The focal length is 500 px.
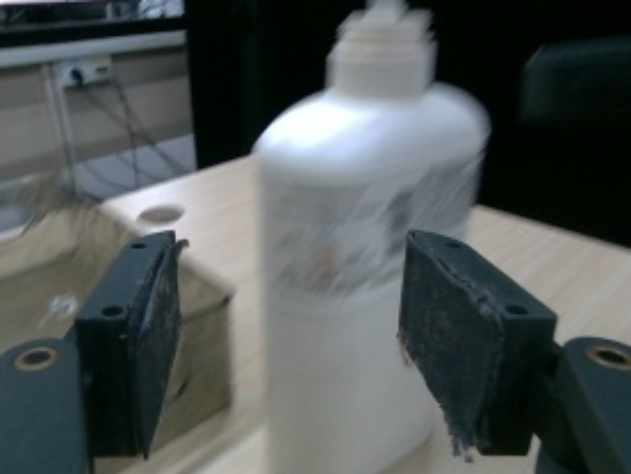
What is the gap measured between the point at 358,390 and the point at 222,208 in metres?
0.364

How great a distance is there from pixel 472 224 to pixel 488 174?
787mm

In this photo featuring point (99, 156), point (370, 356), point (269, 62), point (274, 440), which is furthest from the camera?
point (99, 156)

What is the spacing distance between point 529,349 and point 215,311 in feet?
0.636

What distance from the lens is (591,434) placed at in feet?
0.196

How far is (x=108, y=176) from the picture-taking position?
1.779 m

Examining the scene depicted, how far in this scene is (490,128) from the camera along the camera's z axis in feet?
3.963

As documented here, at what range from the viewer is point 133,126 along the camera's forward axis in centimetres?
177.6

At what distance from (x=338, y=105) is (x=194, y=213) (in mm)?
385

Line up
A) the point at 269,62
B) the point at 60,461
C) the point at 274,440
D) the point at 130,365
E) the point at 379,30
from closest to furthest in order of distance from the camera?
the point at 60,461, the point at 130,365, the point at 379,30, the point at 274,440, the point at 269,62

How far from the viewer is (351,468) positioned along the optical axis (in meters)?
0.240

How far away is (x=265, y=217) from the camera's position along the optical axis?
18.7 cm

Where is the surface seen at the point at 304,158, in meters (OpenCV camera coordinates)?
(-0.004, -0.027, 0.169)

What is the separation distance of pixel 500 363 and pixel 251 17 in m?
1.509

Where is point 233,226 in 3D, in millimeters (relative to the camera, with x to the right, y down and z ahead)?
(-86, -11, 507)

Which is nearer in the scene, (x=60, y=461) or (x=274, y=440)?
(x=60, y=461)

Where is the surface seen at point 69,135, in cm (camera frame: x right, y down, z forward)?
(-85.5, -35.3, 162.2)

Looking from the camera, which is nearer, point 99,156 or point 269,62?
point 269,62

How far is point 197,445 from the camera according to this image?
0.263m

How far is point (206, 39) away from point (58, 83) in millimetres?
538

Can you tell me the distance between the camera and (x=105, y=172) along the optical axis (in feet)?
5.797

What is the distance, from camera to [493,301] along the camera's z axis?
0.252ft

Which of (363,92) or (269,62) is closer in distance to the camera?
(363,92)
